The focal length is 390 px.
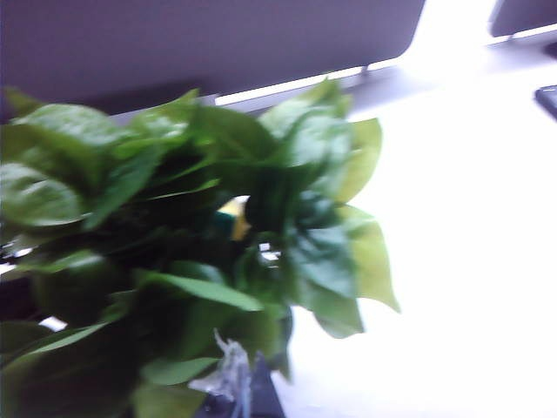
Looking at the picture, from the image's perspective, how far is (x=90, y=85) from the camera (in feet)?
1.837

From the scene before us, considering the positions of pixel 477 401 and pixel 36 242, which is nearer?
pixel 36 242

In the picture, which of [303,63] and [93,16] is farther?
[303,63]

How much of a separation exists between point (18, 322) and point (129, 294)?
2.91 inches

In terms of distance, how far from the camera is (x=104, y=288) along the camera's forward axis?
0.200 meters

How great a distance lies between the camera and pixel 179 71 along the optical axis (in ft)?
1.970

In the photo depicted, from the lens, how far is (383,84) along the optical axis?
2.486ft

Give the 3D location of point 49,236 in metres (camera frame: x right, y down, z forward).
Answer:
(-0.116, 0.013, 0.194)

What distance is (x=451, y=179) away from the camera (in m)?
0.588

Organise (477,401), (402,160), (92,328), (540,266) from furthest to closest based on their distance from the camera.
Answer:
(402,160) → (540,266) → (477,401) → (92,328)

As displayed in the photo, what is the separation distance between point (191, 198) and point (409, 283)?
33.8 centimetres

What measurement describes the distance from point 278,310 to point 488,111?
26.85 inches

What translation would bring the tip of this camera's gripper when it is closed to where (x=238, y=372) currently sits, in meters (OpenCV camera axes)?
(-0.001, -0.002, -0.007)

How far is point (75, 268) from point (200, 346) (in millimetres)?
78

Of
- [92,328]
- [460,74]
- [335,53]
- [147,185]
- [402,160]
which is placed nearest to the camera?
[92,328]

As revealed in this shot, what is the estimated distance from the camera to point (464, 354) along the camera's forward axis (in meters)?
0.411

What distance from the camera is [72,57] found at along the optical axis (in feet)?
1.718

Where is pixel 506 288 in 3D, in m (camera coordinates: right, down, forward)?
(0.260, 0.092, 0.467)

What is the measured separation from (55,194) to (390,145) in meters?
0.536

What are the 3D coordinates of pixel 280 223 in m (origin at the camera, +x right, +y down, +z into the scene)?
(-0.003, 0.007, 0.210)

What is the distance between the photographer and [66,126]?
0.190m

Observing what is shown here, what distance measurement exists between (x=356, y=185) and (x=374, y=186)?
363 millimetres

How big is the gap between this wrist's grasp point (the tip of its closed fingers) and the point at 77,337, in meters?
0.110

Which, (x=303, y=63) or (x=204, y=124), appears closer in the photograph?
(x=204, y=124)

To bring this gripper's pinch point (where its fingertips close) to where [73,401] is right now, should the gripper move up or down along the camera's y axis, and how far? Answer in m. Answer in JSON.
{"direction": "down", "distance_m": 0.047}

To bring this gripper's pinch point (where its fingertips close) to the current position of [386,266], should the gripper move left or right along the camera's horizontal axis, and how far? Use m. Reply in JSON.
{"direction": "right", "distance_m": 0.064}

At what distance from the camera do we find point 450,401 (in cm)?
37.9
